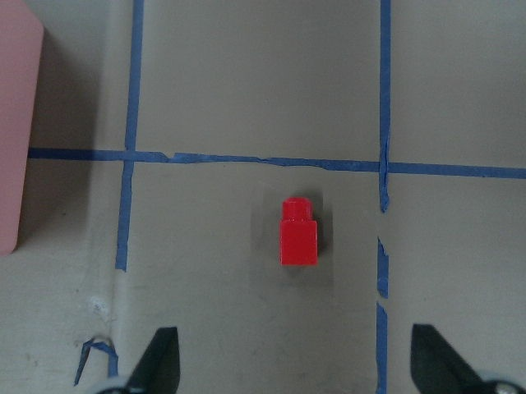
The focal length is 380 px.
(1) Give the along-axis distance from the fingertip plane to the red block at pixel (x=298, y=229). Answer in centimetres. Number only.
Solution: 16.1
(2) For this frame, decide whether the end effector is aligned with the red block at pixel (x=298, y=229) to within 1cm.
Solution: no
